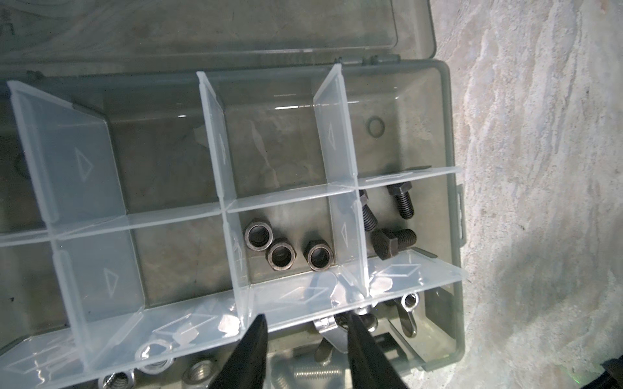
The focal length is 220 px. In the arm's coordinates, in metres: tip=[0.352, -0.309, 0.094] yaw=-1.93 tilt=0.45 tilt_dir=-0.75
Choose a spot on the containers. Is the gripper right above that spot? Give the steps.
Containers: pixel (446, 141)
Where the gripper would land: (287, 267)
Error right in the image ≈ 0.102 m
Error up in the image ≈ 0.083 m
Image right, in the arm's axes = (cos(yaw), sin(yaw)) = (cos(-1.93), sin(-1.93)) = (-0.352, -0.936)
Image up, in the arm's axes = (-sin(yaw), cos(yaw)) = (0.936, -0.352)
Move = error right · image right + error up · image up = 0.102 · (-0.352, -0.936) + 0.083 · (0.936, -0.352) = (0.042, -0.125) m
Goal = tip + move = (0.352, -0.309) + (0.042, -0.125) = (0.394, -0.434) m
Length of the move = √(0.042² + (-0.125)²) = 0.132 m
Lined up (within 0.02 m)? 0.132 ≥ 0.02, so no
